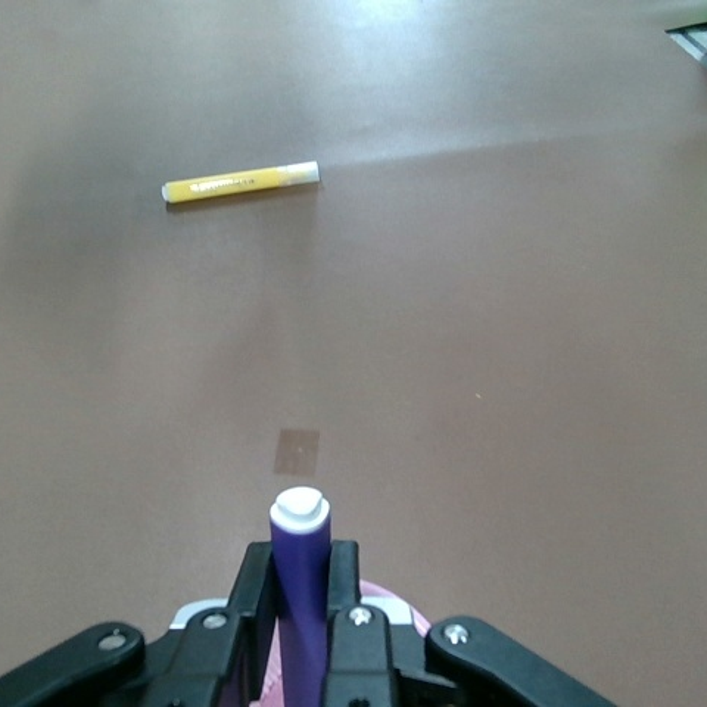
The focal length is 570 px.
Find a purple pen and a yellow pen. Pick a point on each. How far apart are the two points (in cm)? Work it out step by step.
Purple pen: pixel (299, 516), depth: about 13.7 cm
Yellow pen: pixel (270, 177), depth: about 50.0 cm
Offset in the image plane: about 20.4 cm
Depth offset = 50.0 - 13.7 = 36.3 cm
Distance = sqrt(offset in the image plane^2 + depth offset^2) = sqrt(20.4^2 + 36.3^2) = 41.6 cm
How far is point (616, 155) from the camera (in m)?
0.513
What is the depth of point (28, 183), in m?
0.529
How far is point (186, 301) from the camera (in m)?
0.424
